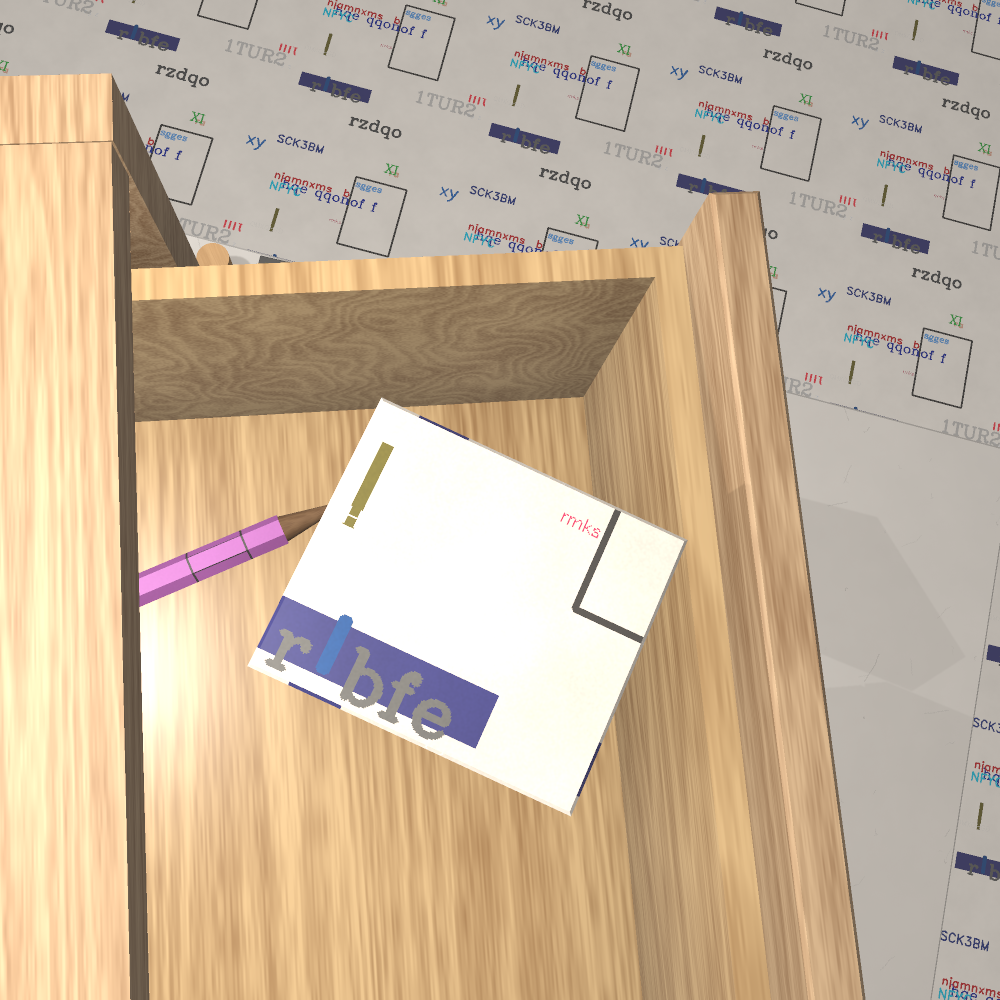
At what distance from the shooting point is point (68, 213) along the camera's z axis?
22.3cm

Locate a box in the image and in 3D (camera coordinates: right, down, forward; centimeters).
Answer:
(471, 606), at (-0.6, 2.4, 24.4)

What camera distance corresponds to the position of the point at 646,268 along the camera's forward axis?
10.97 inches

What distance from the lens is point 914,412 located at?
6.082 feet

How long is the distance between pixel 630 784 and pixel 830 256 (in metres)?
1.71

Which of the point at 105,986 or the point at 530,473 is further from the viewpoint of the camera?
the point at 530,473

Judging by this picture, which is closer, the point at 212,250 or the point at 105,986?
the point at 105,986

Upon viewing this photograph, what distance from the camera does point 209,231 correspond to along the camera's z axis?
1.80 metres

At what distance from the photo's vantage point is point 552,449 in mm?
383

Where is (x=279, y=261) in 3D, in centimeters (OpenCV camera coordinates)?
(-17.0, -18.4, 85.5)

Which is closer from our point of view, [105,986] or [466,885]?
[105,986]

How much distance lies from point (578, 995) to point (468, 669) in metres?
0.17

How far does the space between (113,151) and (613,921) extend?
0.27 metres

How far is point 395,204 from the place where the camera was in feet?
6.03

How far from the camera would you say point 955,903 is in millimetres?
1713

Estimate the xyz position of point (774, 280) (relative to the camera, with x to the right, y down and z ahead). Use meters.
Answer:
(0.465, -0.372, 1.875)

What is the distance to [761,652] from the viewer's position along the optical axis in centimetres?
24.0
